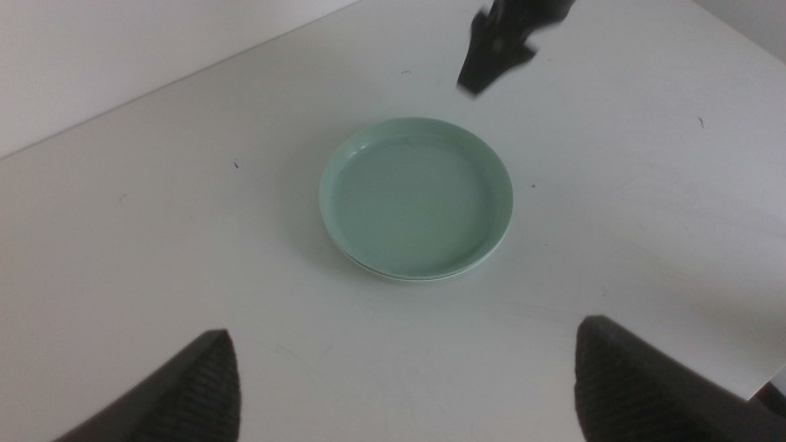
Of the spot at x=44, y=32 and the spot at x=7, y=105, the spot at x=7, y=105 is lower.
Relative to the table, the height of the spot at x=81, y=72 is 6.5 centimetres.
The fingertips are 34.6 centimetres off the table.
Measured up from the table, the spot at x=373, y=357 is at 0.0 centimetres.
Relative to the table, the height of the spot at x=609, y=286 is 0.0 centimetres.
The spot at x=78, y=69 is 6.9 centimetres above the table.
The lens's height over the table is 46.1 centimetres.
